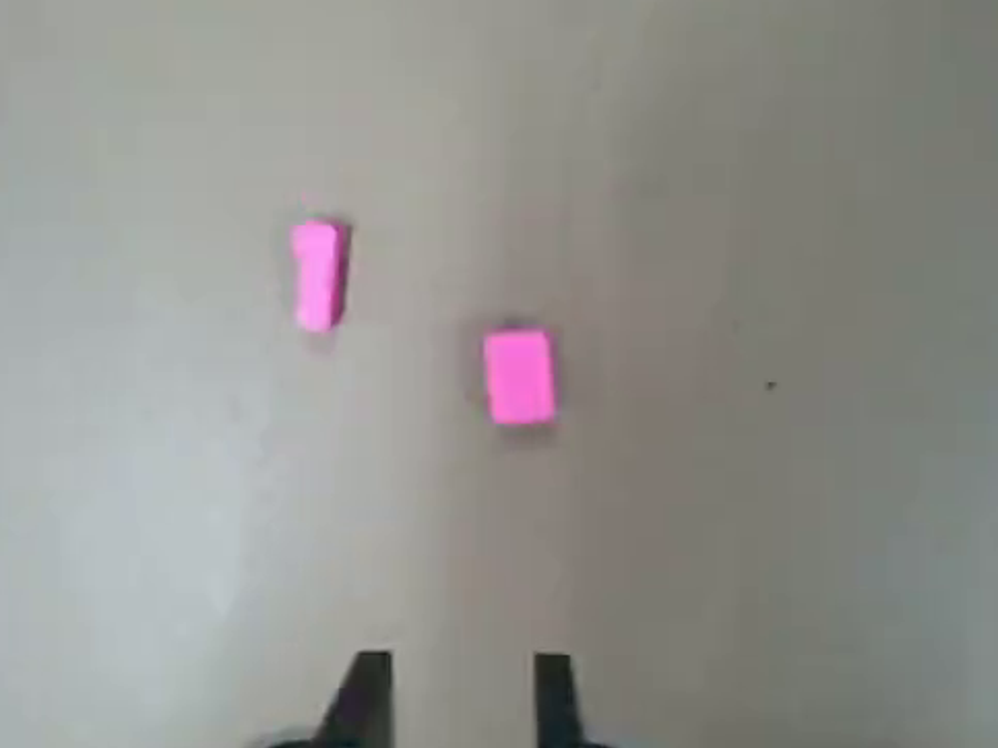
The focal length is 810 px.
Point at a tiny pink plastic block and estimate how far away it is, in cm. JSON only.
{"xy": [519, 366], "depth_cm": 28.9}
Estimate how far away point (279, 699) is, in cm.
32.3
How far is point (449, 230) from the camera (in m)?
0.295
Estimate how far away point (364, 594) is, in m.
0.316
